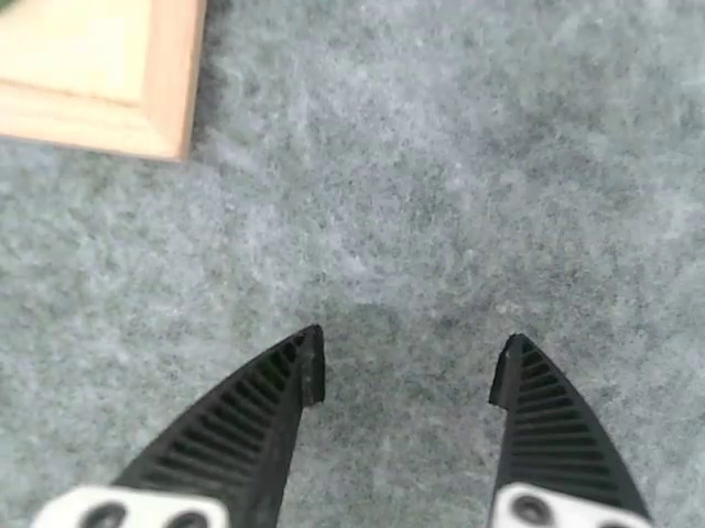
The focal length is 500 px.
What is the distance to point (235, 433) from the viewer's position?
0.285 feet

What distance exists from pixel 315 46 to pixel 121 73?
0.044m

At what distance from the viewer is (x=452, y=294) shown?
0.421 ft

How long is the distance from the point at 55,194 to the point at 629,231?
143 millimetres

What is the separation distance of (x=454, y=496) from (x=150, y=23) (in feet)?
0.440

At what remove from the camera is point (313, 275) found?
4.84 inches

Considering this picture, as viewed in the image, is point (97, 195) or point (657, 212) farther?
point (657, 212)

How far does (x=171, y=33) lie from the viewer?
10.6 cm

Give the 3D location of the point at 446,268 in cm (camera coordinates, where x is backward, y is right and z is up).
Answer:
(-12.8, 2.6, -0.3)

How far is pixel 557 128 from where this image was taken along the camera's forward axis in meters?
0.130

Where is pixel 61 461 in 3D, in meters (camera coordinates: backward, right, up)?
(-0.116, -0.066, -0.047)

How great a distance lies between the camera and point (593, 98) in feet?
0.430

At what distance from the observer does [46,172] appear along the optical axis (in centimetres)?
11.1

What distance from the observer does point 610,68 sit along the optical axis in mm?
131

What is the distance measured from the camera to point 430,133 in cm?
12.5

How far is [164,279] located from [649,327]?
0.129 metres

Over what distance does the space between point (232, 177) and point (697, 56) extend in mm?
128

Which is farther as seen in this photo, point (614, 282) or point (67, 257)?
point (614, 282)

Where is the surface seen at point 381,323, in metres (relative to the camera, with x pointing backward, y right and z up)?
(-0.126, 0.009, -0.017)

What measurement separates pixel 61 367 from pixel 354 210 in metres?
0.077

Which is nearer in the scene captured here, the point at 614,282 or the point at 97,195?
the point at 97,195
